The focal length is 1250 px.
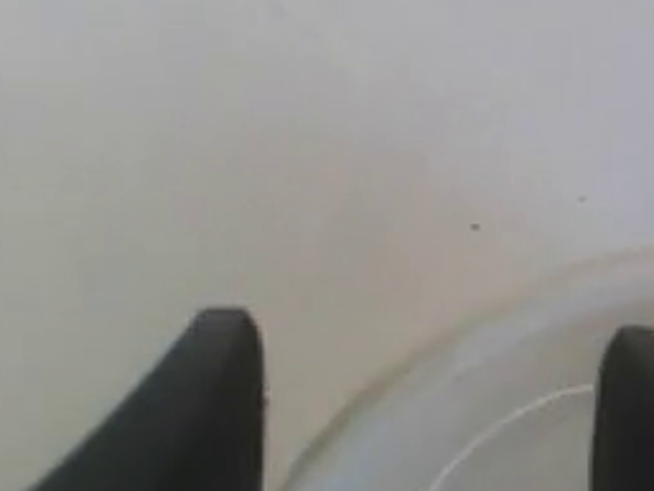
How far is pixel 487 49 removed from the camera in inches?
7.62

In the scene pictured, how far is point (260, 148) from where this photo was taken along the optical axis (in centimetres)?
19.5

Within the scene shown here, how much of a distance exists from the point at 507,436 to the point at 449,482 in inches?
0.46

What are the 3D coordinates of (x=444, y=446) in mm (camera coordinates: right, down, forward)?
(19, 32, 202)

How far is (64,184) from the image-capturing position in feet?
0.641

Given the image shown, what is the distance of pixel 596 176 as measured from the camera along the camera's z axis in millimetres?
195

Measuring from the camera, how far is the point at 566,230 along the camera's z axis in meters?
0.195

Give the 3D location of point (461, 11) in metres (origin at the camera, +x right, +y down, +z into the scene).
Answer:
(0.021, -0.037, 0.193)

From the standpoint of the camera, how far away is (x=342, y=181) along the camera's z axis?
19.6 centimetres

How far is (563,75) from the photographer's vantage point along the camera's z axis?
0.193 metres

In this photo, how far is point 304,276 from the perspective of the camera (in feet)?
0.646

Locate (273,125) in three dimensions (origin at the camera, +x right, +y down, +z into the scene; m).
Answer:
(-0.008, -0.019, 0.194)

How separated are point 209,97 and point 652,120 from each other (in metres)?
0.069

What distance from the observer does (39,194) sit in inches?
7.69

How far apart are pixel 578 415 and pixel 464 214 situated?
0.123 ft

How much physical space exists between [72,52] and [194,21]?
0.019 metres

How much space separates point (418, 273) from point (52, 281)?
56mm

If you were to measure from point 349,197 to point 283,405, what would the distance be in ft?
0.111
